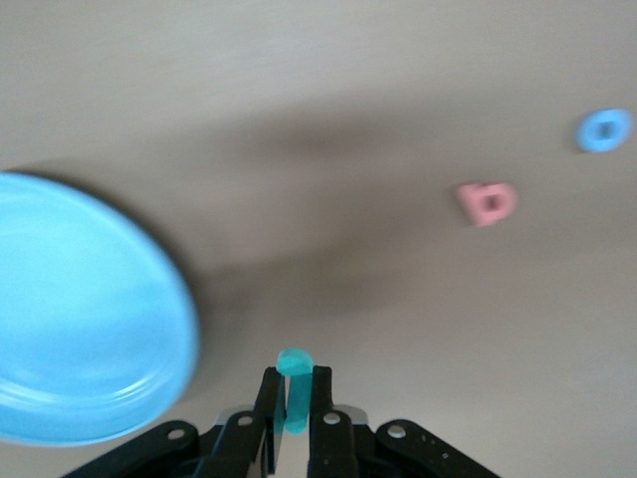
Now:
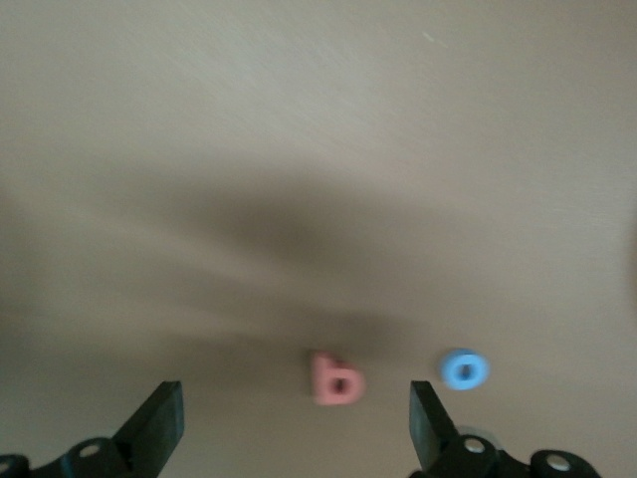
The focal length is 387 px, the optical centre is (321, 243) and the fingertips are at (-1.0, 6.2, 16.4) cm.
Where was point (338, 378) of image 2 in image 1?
[487, 196]
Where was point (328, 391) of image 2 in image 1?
[485, 211]
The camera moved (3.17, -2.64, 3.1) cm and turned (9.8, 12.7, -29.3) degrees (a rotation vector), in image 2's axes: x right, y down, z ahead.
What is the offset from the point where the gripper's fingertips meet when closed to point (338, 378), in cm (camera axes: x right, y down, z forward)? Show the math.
Same point in image 1: (487, 196)
Lens distortion: small
With the camera's turn undone = (487, 196) rotated by (-9.8, -12.7, 29.3) degrees = (383, 322)
Disparity in y = 322 − 378 = -56 px
Pixels from centre = 322 − 243 = 79 px
Depth = (focal length × move down − pixels from centre × move ahead) ÷ disparity = (387 × (-2.64) − 79 × 3.1) ÷ (-56) = (-1021.68 − 244.9) ÷ (-56) = -1266.58 ÷ (-56) = 22.6 cm
Right of the camera = (x − centre x) × depth ÷ focal length = (338 − 321) × 22.6 ÷ 387 = 1.0 cm
Down from the camera = (y − centre y) × depth ÷ focal length = (378 − 243) × 22.6 ÷ 387 = 7.9 cm
Offset = (right, down, depth) − fingertips = (1.0, 7.9, 22.6) − (-1.0, 6.2, 16.4) = (2.0, 1.7, 6.2) cm
Between the fingers? no
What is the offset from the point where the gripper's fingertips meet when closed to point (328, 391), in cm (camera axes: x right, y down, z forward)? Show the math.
Same point in image 1: (485, 211)
Lens distortion: small
With the camera's turn undone = (485, 211) rotated by (-9.8, -12.7, 29.3) degrees = (375, 334)
Disparity in y = 334 − 391 = -57 px
Pixels from centre = 334 − 243 = 91 px
Depth = (focal length × move down − pixels from centre × move ahead) ÷ disparity = (387 × (-2.64) − 91 × 3.1) ÷ (-57) = (-1021.68 − 282.1) ÷ (-57) = -1303.78 ÷ (-57) = 22.9 cm
Right of the camera = (x − centre x) × depth ÷ focal length = (328 − 321) × 22.9 ÷ 387 = 0.4 cm
Down from the camera = (y − centre y) × depth ÷ focal length = (391 − 243) × 22.9 ÷ 387 = 8.8 cm
Offset = (right, down, depth) − fingertips = (0.4, 8.8, 22.9) − (-1.0, 6.2, 16.4) = (1.4, 2.6, 6.5) cm
Between the fingers? no
